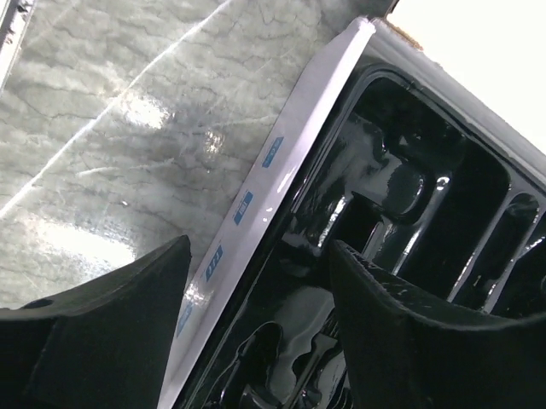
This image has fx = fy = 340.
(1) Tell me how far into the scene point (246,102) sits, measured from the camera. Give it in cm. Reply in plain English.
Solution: The estimated depth of point (246,102) from the camera is 18.0 cm.
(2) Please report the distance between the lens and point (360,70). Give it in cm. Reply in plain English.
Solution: Along the camera's viewing axis, point (360,70) is 13.2 cm out.
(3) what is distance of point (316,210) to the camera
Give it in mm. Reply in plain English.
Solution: Relative to the camera, point (316,210) sits at a depth of 187 mm.
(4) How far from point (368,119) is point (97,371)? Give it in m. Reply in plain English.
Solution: The distance separating point (97,371) and point (368,119) is roughly 0.166 m.
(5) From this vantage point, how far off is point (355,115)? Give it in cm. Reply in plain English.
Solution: The camera is separated from point (355,115) by 18.2 cm.
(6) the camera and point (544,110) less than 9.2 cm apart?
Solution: No.
